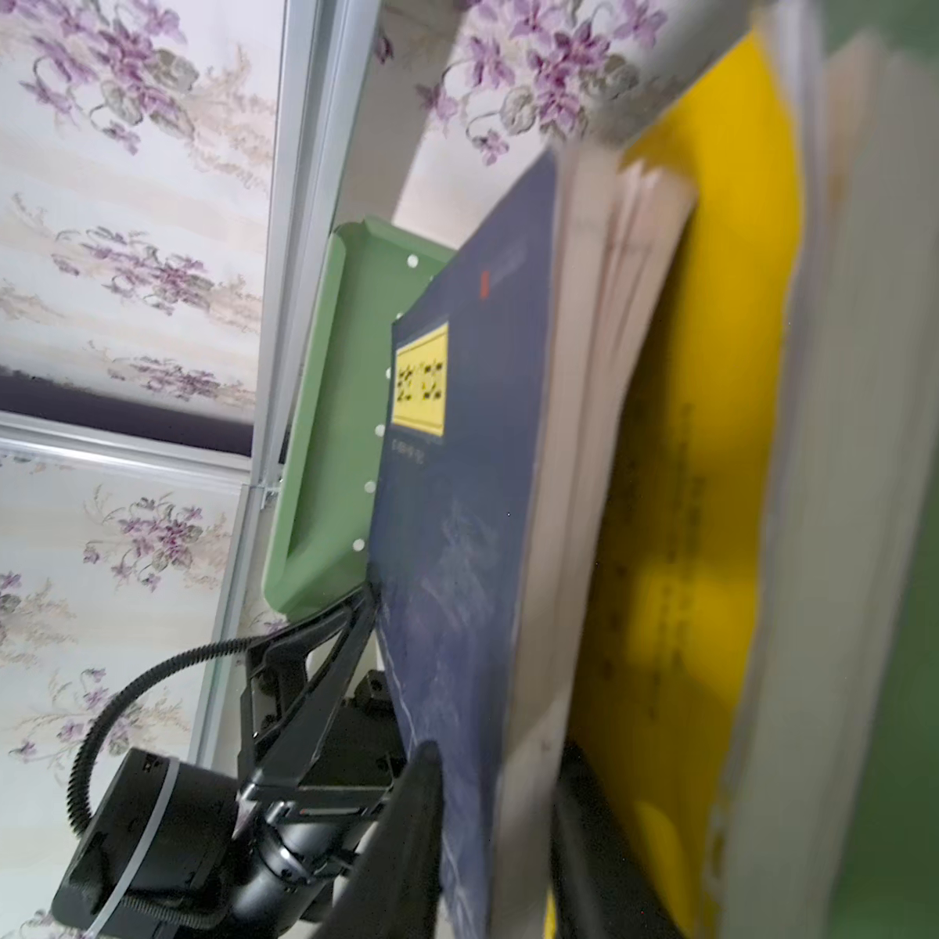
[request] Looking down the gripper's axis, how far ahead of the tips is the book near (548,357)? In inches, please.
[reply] 0.6 inches.
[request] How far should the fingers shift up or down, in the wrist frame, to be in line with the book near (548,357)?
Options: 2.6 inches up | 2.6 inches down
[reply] 2.6 inches up
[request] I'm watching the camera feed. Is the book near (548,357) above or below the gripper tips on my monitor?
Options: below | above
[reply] above
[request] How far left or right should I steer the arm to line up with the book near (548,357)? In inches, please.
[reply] 0.4 inches to the right.
